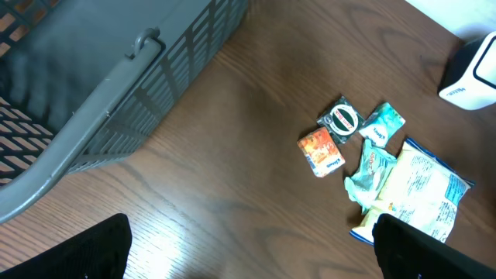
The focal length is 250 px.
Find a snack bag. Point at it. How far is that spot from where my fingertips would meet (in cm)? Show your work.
Where the fingertips would meet: pixel (247, 228), depth: about 9.5 cm
Snack bag: pixel (364, 184), depth: about 43.8 cm
Forward = object depth - fingertip depth = 43.8 - 9.5 = 34.3 cm
Right of the fingertips: about 20.1 cm
Down from the fingertips: about 4.5 cm
Total distance = sqrt(forward^2 + right^2 + down^2) = sqrt(34.3^2 + 20.1^2 + 4.5^2) = 40.0 cm
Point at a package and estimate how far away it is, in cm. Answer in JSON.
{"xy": [424, 189], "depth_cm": 42.0}
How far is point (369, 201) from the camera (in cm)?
43.5
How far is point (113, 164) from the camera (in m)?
0.405
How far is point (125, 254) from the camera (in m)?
0.094
